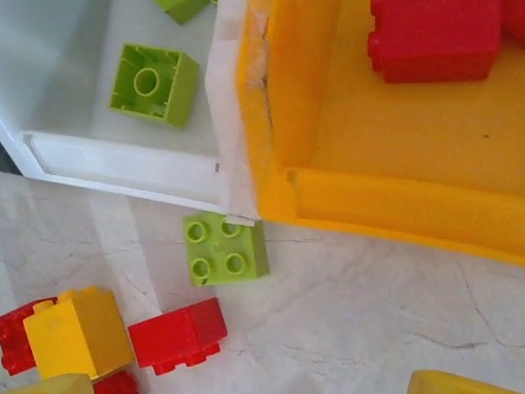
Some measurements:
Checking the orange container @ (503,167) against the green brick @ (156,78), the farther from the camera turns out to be the green brick.
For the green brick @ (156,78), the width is 1.4 in.
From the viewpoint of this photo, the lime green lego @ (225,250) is 7.9 in away.
